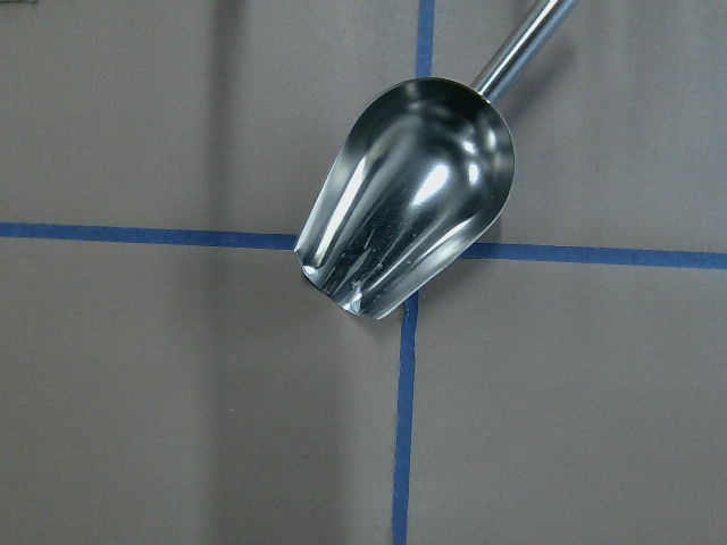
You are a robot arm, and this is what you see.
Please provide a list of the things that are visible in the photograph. A shiny metal scoop, a grey surface marked with crossing blue lines, and a small part of a grey object at the top-left corner are visible.
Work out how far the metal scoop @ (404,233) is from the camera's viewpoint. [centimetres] 31.5 cm
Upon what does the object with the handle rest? A grey surface with blue lines
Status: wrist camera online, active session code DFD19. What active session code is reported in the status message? The active session code reported is DFD19.
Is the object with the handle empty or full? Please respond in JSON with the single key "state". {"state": "empty"}
